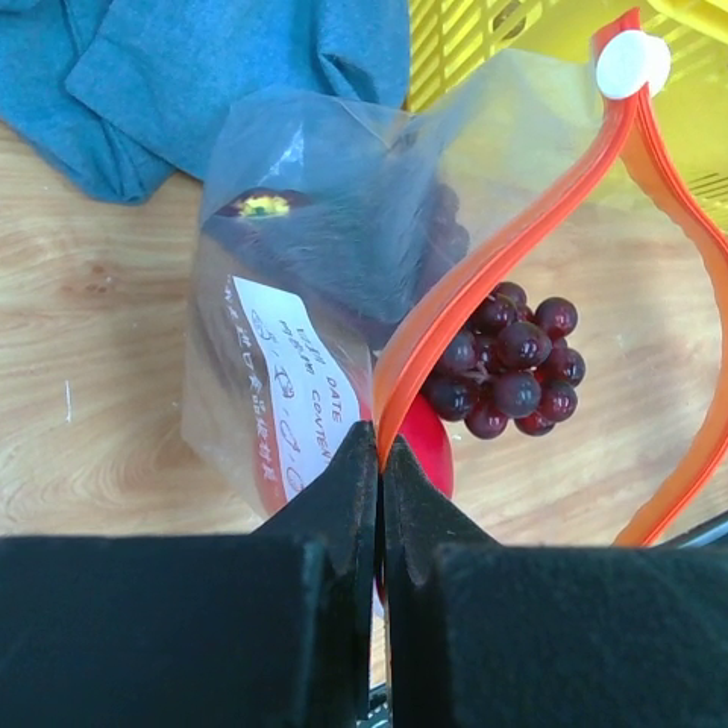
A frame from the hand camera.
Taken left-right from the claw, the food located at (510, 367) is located 0.048 m to the right.
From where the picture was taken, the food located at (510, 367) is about 0.228 m away.
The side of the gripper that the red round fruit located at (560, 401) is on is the right.
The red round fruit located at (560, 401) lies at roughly 0.239 m from the camera.
